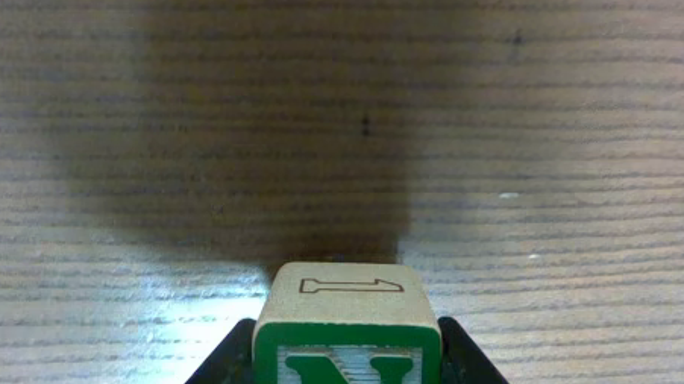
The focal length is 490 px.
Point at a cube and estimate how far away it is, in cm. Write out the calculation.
Pixel: (348, 331)
Endpoints: (254, 355), (440, 355)
Size in the image = 440 − 254 = 186 px
Physical size ≈ 2.9 cm
Distance = focal length × physical size ÷ size in the image = 490 × 2.9 ÷ 186 = 7.6 cm
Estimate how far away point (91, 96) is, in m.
0.101
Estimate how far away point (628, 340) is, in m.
0.131
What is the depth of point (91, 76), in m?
0.100
